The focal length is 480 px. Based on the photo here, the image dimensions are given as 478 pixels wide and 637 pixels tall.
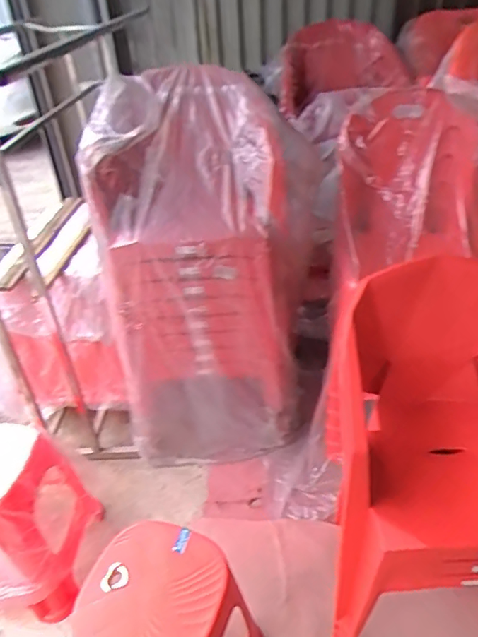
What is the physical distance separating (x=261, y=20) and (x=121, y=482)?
229.9 cm

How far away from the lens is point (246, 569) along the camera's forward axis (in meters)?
1.466

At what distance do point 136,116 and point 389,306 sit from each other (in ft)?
2.836

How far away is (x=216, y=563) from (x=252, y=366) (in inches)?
27.23

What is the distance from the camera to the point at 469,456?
3.631 ft

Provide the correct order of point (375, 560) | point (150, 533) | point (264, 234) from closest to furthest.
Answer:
point (375, 560) → point (150, 533) → point (264, 234)

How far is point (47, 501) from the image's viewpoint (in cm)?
147.8

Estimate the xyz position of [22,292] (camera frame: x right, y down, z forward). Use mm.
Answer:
(-667, -82, 1467)

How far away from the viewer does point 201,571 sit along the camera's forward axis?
1.002 metres

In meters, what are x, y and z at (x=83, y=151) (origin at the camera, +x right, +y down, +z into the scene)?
(-0.408, -0.437, 1.247)

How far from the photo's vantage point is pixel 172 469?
1.728 m

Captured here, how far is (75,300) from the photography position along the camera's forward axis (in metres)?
1.619

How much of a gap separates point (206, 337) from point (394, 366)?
56.1 centimetres

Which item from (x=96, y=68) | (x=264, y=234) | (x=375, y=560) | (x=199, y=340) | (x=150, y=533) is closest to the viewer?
(x=375, y=560)

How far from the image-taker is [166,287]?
1.347 meters

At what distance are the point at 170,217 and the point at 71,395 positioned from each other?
3.084ft

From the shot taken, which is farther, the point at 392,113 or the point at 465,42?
the point at 465,42

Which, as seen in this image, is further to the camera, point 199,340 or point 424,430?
point 199,340

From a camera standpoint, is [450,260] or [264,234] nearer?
[450,260]

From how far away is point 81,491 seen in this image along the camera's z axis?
151.0 centimetres

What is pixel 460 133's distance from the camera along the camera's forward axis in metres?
1.412

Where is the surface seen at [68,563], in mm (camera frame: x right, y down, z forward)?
(-483, 694, 1347)

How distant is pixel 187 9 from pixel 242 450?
2.197 meters
